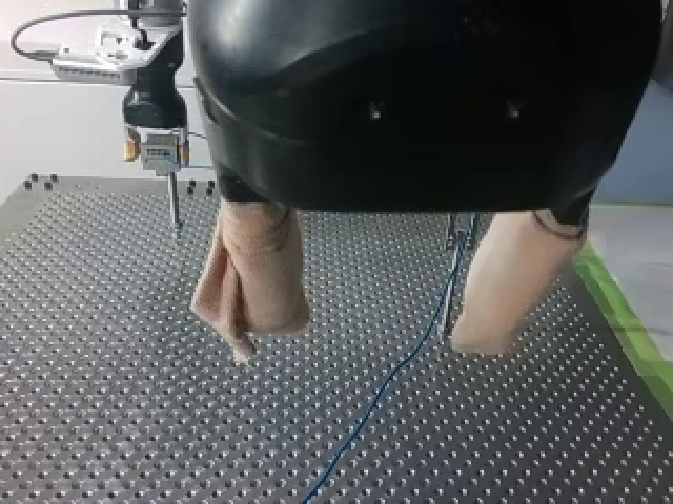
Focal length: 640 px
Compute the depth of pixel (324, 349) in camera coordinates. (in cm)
67.7 cm

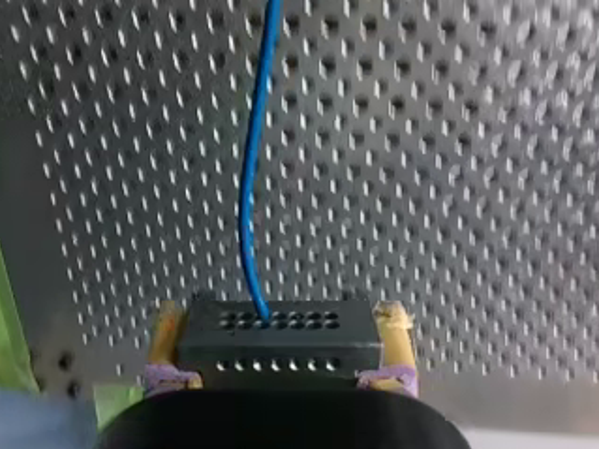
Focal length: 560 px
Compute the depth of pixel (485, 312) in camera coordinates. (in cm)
39.4 cm

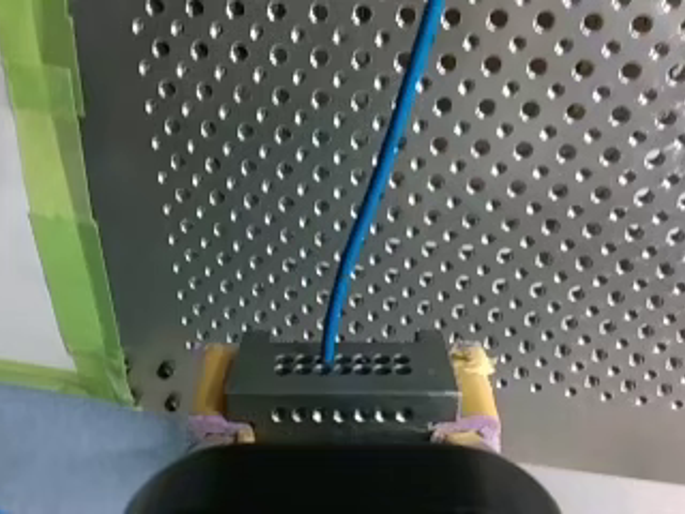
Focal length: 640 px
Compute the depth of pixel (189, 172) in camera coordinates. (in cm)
35.2 cm

